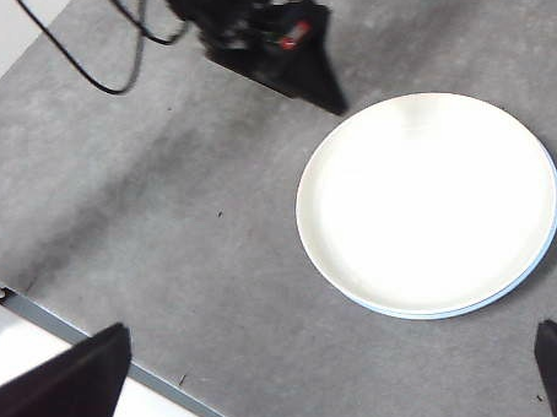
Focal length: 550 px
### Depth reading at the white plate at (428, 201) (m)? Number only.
0.461

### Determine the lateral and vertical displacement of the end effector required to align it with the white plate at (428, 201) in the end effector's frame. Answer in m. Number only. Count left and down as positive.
[-0.080, 0.091]

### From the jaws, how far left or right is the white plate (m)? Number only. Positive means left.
-0.080

